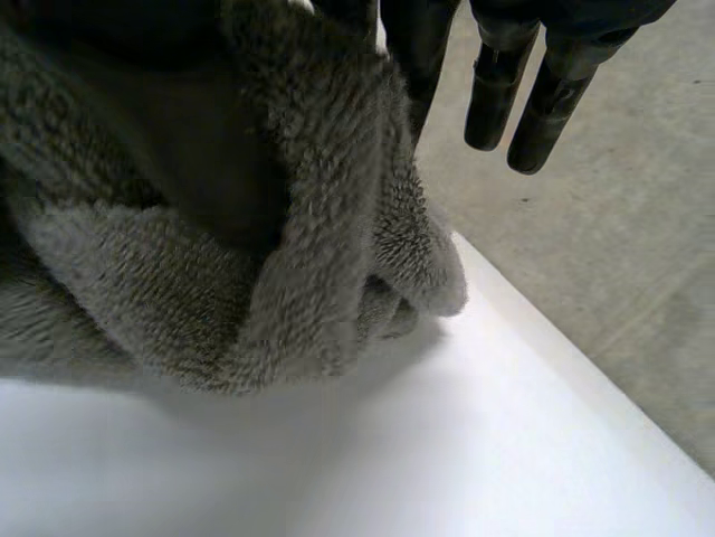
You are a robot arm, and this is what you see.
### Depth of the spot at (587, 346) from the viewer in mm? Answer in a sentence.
The camera sees the spot at (587, 346) at a depth of 535 mm.

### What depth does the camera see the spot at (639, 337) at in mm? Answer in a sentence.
The spot at (639, 337) sits 499 mm from the camera.

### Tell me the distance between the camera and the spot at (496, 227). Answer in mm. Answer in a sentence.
The estimated depth of the spot at (496, 227) from the camera is 652 mm.

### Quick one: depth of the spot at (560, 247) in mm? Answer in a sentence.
The spot at (560, 247) has a depth from the camera of 580 mm.

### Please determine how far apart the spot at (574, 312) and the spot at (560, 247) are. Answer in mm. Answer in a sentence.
The straight-line distance between the spot at (574, 312) and the spot at (560, 247) is 87 mm.

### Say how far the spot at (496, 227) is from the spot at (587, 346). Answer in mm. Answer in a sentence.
Measured in 3D, the distance from the spot at (496, 227) to the spot at (587, 346) is 207 mm.

